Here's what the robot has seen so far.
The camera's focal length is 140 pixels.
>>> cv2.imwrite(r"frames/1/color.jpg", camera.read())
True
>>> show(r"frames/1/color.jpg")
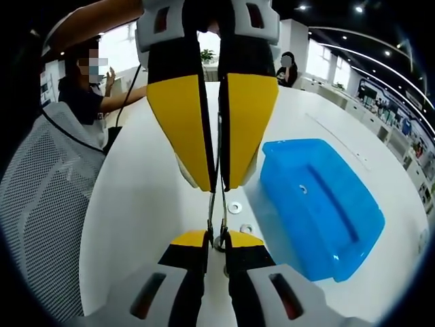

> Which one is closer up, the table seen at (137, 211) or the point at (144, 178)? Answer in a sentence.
The table seen at (137, 211) is nearer the lens.
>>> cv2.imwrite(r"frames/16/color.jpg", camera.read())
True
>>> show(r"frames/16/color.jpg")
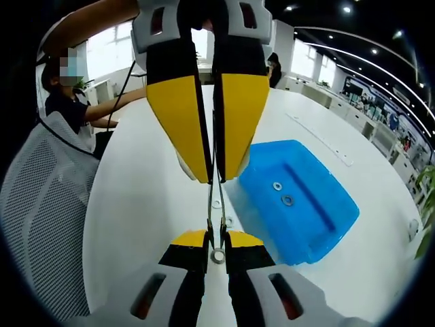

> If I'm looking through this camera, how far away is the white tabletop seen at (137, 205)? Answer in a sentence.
That's 170 mm.
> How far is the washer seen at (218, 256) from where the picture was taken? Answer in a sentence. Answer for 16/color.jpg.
It's 134 mm away.
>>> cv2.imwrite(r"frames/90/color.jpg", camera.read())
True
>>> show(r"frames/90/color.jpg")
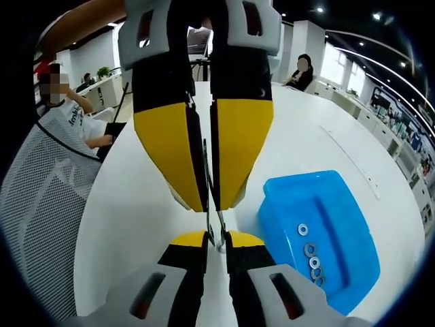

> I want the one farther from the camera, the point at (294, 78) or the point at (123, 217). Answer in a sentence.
The point at (294, 78) sits farther back.
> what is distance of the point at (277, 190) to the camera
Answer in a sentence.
The depth is 142 mm.
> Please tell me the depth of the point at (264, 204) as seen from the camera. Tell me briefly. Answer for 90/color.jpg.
Approximately 143 mm.
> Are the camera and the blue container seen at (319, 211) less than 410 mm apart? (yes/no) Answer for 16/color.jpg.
Yes
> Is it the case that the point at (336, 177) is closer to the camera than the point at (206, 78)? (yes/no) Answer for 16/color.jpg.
Yes
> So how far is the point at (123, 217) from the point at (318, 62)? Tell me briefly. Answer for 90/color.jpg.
About 4955 mm.
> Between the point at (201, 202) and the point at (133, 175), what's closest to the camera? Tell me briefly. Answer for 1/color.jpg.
Going with the point at (201, 202).
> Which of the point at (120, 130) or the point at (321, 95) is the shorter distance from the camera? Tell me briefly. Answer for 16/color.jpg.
Should be the point at (120, 130).
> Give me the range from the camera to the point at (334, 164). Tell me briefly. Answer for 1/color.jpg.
Around 162 mm.
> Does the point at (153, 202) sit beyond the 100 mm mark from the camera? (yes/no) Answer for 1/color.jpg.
Yes
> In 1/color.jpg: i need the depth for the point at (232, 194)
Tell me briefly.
Maybe 173 mm.
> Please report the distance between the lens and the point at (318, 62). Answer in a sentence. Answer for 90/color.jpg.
The camera is 2573 mm from the point at (318, 62).
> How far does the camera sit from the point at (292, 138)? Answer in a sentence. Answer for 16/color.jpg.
I'd say 336 mm.
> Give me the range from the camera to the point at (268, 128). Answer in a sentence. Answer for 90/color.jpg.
It's about 47 mm away.
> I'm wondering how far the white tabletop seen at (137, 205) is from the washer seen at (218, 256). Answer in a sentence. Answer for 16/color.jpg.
It comes to 125 mm.
